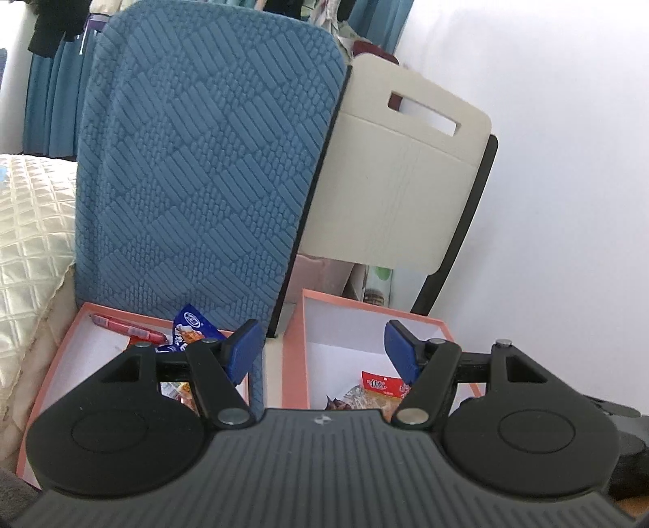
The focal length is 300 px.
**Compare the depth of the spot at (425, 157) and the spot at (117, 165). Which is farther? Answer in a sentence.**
Between the spot at (425, 157) and the spot at (117, 165), the greater distance from the camera belongs to the spot at (425, 157).

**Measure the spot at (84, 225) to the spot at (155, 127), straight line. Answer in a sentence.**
A string stretched from the spot at (84, 225) to the spot at (155, 127) would measure 0.195 m.

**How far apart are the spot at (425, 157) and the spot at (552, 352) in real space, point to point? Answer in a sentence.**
From the spot at (425, 157) to the spot at (552, 352) it is 0.458 m.

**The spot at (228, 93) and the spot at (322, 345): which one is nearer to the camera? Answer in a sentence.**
In the comparison between the spot at (228, 93) and the spot at (322, 345), the closer to the camera is the spot at (228, 93).

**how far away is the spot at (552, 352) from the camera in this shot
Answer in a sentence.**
The depth of the spot at (552, 352) is 0.455 m.

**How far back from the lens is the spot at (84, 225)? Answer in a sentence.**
The spot at (84, 225) sits 0.364 m from the camera.

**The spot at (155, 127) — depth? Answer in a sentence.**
The spot at (155, 127) sits 0.339 m from the camera.

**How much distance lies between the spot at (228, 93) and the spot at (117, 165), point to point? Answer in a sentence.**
The estimated distance from the spot at (117, 165) to the spot at (228, 93) is 0.188 m.

